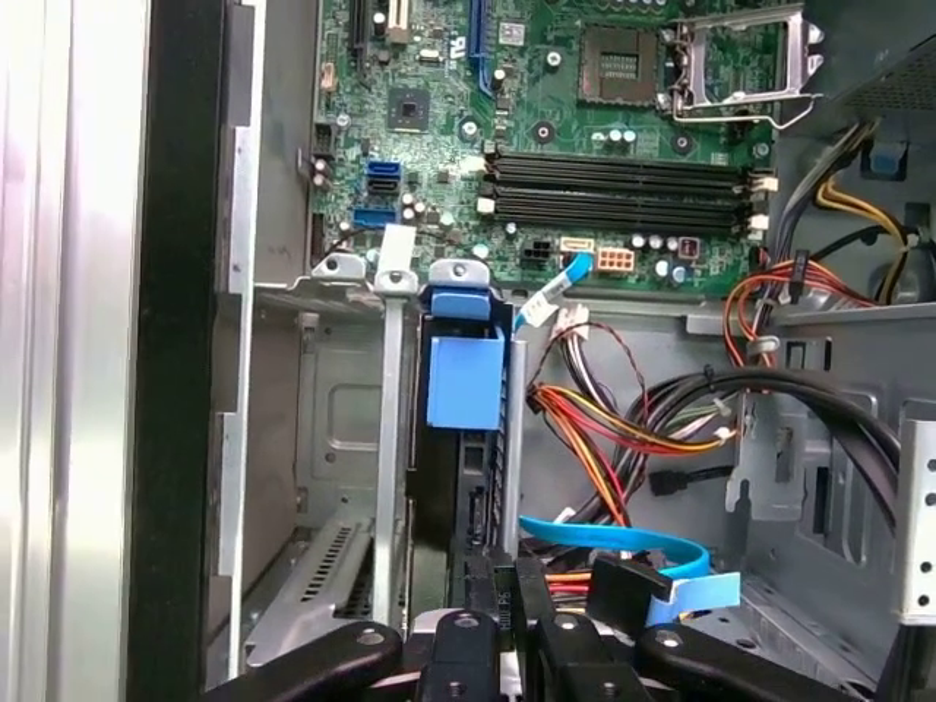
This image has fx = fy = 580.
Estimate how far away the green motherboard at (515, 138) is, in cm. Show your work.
True size ≈ 24.5 cm
Opposite edges: (315, 130), (770, 150)
Size in pixels = √((770 − 315)² + (150 − 130)²) = 455 px
Depth = focal length × true size / size in pixels = 580 × 24.5 / 455 = 31.2 cm
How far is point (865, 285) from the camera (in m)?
0.33
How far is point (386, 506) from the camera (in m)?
0.17
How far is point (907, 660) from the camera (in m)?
0.19
